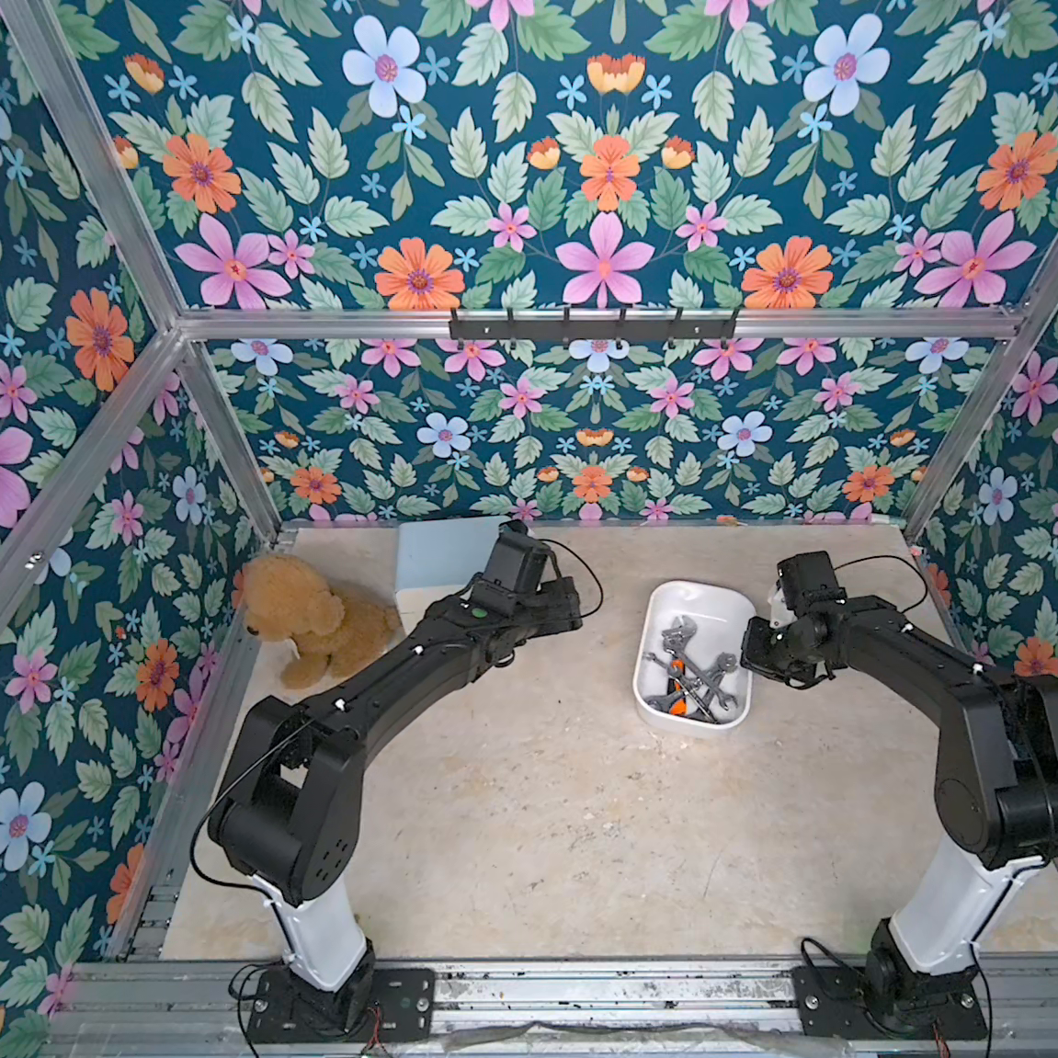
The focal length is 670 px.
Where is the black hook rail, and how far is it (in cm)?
(510, 330), 94.8 cm
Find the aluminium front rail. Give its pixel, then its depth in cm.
(1011, 1030), 73.3 cm
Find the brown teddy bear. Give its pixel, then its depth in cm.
(278, 597), 89.7 cm
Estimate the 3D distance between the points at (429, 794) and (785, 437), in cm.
80.3
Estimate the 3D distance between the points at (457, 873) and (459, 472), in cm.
65.2
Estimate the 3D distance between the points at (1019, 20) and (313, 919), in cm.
111.5
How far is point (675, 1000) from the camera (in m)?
0.763
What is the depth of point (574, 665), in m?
1.045
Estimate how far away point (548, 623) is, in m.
0.820
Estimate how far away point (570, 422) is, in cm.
110.8
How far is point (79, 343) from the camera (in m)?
0.796
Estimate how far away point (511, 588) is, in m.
0.702
